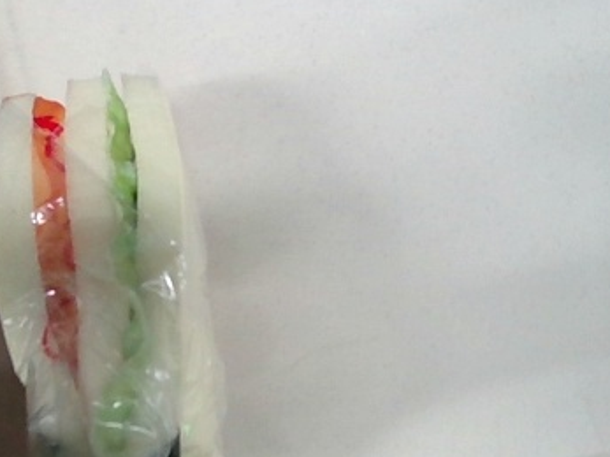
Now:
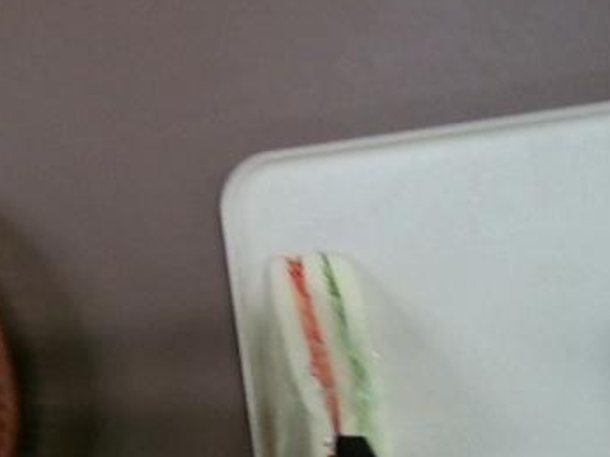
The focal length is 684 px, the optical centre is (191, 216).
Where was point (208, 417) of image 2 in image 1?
[0, 370]
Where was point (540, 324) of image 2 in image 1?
[522, 155]
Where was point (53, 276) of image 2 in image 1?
out of view
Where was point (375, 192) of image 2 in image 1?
out of view
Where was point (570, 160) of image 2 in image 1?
out of view
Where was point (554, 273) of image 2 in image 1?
[542, 67]
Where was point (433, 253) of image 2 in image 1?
[344, 53]
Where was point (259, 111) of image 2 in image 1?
out of view
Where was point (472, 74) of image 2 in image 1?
out of view
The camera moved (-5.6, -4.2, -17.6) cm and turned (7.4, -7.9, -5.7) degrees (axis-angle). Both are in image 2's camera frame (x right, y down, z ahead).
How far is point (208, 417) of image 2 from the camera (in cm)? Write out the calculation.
In image 1: (0, 370)
Lens distortion: small
Corrected for the turn = (0, 370) rotated by (-7.4, 7.9, 5.7) degrees = (75, 444)
Parallax in x = 75 - 208 = -133 px
Pixels from centre = 75 - 191 = -116 px
Depth = (focal length * move right - pixels from centre * move ahead) / parallax = (684 * (-5.6) - (-116) * (-17.6)) / (-133) = (-3830.4 - 2041.6) / (-133) = -5872 / (-133) = 44.2 cm
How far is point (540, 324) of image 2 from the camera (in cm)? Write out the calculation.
In image 1: (522, 155)
Lens distortion: small
Corrected for the turn = (522, 155) rotated by (-7.4, 7.9, 5.7) degrees = (648, 283)
Parallax in x = 648 - 540 = 108 px
Pixels from centre = 648 - 191 = 457 px
Depth = (focal length * move right - pixels from centre * move ahead) / parallax = (684 * (-5.6) - 457 * (-17.6)) / 108 = (-3830.4 - (-8043.2)) / 108 = 4212.8 / 108 = 39.0 cm
